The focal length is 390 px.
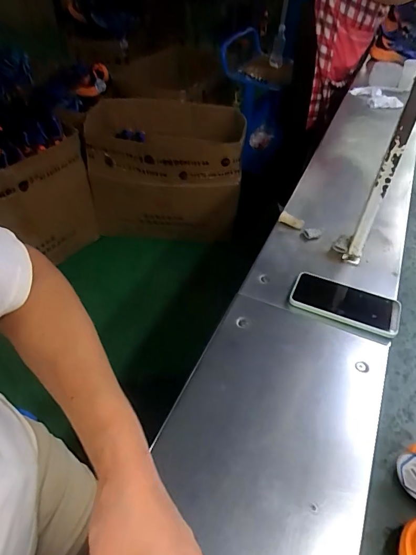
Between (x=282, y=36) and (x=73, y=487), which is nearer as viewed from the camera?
(x=73, y=487)

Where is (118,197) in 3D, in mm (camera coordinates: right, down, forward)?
(-372, -332, 1620)

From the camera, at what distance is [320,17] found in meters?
1.32

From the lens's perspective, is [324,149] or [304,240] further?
[324,149]

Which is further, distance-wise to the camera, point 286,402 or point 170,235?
point 170,235

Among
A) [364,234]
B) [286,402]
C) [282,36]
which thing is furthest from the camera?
[282,36]

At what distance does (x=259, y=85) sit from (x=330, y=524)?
1866 millimetres

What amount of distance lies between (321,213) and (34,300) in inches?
27.11

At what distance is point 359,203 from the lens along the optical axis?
0.84m

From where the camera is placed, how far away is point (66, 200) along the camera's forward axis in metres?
1.47

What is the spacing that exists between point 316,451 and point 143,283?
111.1 cm

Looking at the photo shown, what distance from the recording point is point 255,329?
57.8cm

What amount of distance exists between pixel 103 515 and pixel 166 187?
140.4cm

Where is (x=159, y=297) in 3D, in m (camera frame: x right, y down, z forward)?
(-0.188, 0.078, 1.503)

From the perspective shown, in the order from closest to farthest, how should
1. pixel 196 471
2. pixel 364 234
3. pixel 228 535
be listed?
pixel 228 535 → pixel 196 471 → pixel 364 234

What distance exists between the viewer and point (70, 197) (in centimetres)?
147.3

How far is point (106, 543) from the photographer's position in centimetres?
23.8

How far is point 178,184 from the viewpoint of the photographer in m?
1.53

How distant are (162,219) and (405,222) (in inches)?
42.86

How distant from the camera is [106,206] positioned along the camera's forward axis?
1647 mm

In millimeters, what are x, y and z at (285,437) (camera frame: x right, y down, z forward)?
(92, 191, 463)

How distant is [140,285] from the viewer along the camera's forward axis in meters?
1.48
